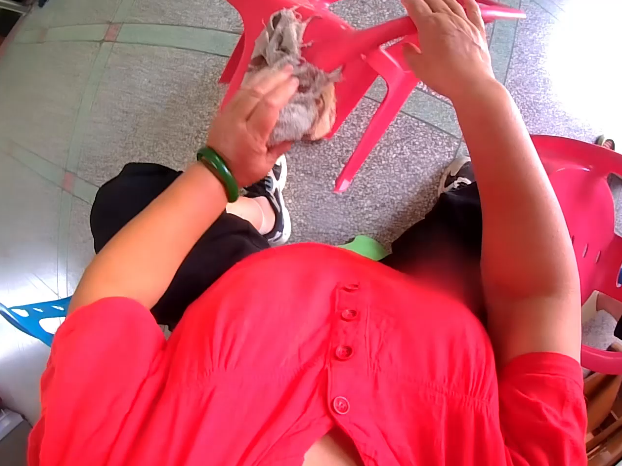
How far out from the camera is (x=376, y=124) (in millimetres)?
501

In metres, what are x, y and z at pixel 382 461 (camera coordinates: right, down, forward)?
(0.047, 0.144, 0.146)

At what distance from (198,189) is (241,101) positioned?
0.108m

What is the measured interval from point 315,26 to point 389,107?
22.8cm

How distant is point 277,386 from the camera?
174mm

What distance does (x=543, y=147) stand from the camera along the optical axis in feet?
1.590

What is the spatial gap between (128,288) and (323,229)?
1.871 ft

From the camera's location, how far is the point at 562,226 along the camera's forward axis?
200 millimetres

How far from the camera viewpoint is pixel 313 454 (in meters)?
0.158

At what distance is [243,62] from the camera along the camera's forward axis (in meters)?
0.344

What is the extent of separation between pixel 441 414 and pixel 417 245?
273 millimetres

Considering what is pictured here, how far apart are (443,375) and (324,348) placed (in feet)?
0.298

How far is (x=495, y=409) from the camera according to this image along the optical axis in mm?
152

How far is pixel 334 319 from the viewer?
230 mm

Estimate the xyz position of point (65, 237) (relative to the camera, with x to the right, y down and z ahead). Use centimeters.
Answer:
(-97.7, 1.1, 90.4)

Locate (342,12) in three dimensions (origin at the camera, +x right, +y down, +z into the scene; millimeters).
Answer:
(93, -595, 650)

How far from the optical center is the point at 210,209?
13.30 inches
